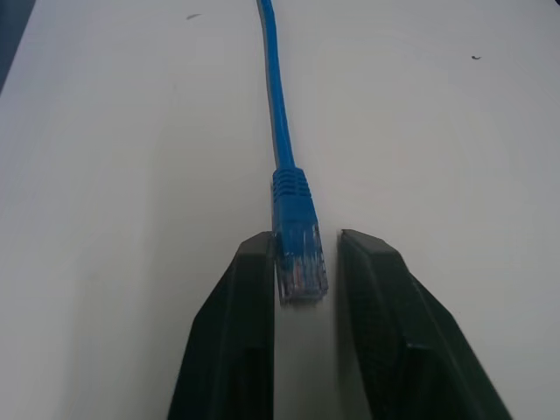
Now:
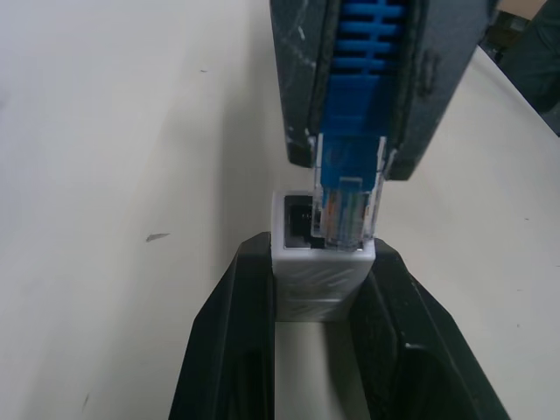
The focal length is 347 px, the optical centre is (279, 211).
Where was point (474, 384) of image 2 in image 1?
on the gripper
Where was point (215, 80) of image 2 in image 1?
out of view
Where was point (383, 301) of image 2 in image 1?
on the gripper
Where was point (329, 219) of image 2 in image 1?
moved
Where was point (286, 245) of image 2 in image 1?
moved
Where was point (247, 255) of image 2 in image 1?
on the gripper
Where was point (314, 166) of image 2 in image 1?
moved
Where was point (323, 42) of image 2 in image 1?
moved
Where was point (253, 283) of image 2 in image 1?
on the gripper
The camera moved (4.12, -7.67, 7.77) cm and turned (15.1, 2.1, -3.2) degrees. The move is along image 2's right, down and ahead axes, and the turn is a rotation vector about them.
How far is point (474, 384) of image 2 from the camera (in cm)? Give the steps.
Match in image 1: it moves with the camera, so can't triangulate
Estimated depth ≈ 5.6 cm
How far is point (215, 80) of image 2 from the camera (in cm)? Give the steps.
Match in image 1: out of view, so can't triangulate
Estimated depth ≈ 18.2 cm
